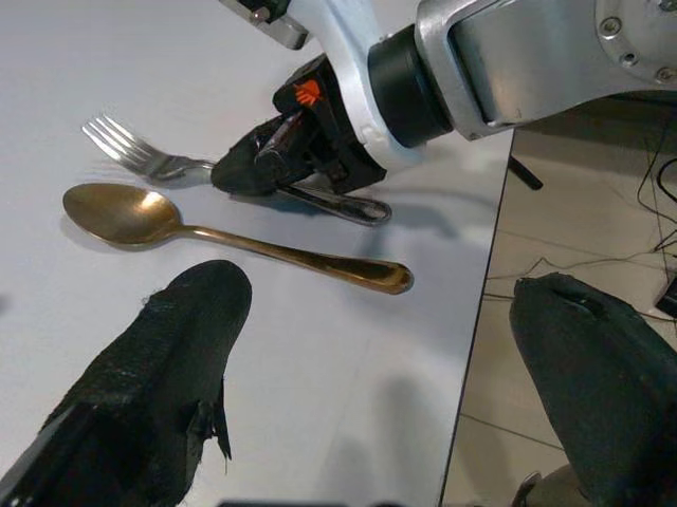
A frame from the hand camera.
Estimate the camera's range to the point at (459,164).
A: 10.1 inches B: 4.7 inches C: 46.2 inches D: 21.6 inches
A
Report the depth value at the point at (7,285).
A: 8.4 inches B: 11.9 inches C: 6.0 inches D: 4.2 inches
A
How far is the point at (152,156) from where the picture was taken?
A: 10.6 inches B: 4.2 inches C: 6.7 inches
A
How far do you reckon the point at (47,344) is from the point at (650,450)?
A: 8.7 inches B: 13.7 inches C: 3.5 inches D: 5.5 inches
A
Give me the range from the camera to the point at (650,450).
A: 5.1 inches B: 1.1 inches C: 2.4 inches D: 0.5 inches
C
Estimate the camera's range to the point at (266,257).
A: 2.0 inches B: 8.6 inches C: 4.1 inches
B
Need depth of the point at (38,402) from the camera.
A: 11.2 inches B: 6.9 inches C: 4.3 inches D: 2.7 inches
B
Estimate the distance from the camera to the point at (47,344).
A: 14.0 inches B: 7.6 inches C: 4.1 inches D: 25.9 inches
B
